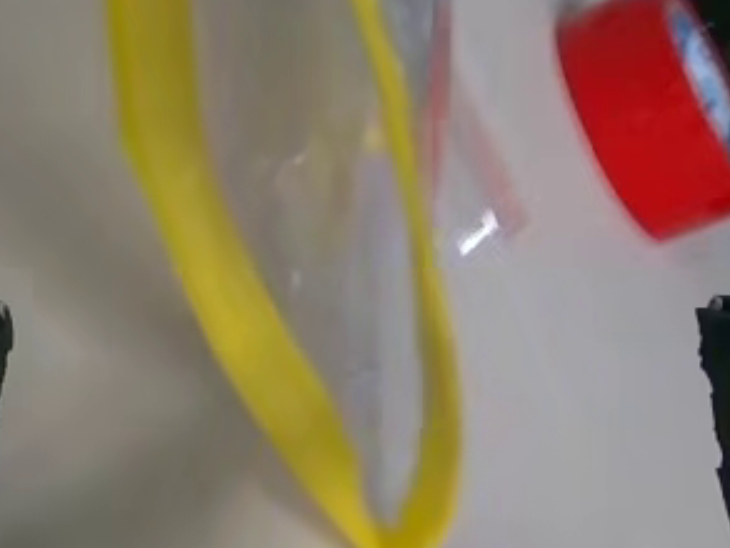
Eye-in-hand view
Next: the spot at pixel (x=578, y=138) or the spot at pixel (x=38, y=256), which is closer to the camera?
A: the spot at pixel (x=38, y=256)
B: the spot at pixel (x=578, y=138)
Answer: A
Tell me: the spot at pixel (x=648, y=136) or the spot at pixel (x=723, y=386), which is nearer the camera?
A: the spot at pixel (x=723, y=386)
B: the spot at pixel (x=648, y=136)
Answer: A
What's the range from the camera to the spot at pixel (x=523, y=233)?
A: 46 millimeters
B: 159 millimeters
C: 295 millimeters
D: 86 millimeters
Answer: C
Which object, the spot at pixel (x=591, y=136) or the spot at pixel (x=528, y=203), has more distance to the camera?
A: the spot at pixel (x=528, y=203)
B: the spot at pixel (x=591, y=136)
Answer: B
